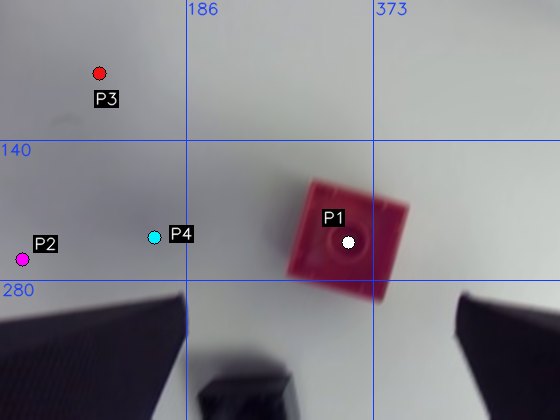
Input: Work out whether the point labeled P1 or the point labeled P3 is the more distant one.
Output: the point labeled P3
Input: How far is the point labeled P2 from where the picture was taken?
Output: 7.4 inches
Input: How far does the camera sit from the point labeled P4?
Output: 6.8 inches
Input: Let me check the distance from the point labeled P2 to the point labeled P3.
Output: 3.7 inches
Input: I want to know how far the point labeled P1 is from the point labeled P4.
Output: 3.1 inches
